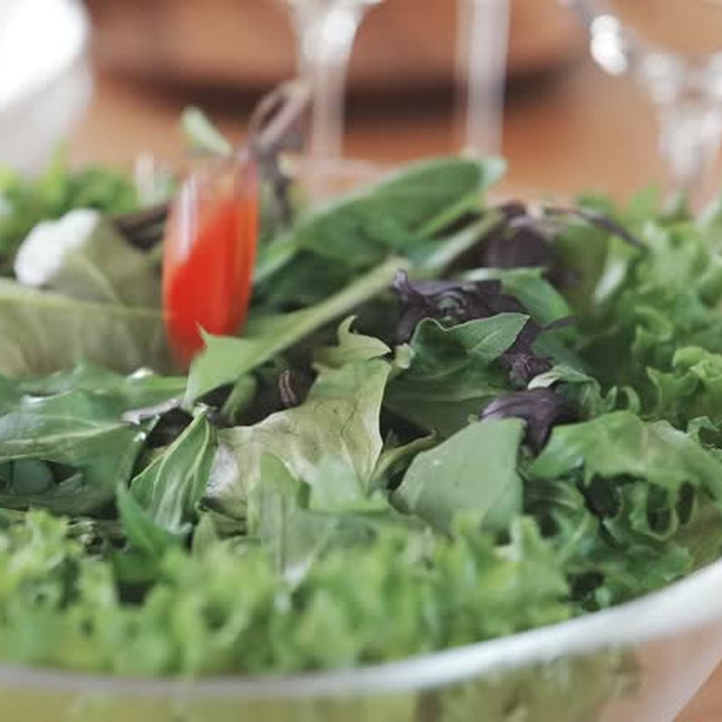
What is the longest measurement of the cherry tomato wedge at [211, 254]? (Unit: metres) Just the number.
0.043
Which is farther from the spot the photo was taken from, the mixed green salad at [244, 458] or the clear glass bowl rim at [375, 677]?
mixed green salad
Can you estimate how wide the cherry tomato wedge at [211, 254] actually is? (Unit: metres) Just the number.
0.019
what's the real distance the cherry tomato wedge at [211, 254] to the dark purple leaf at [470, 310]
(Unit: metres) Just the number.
0.056
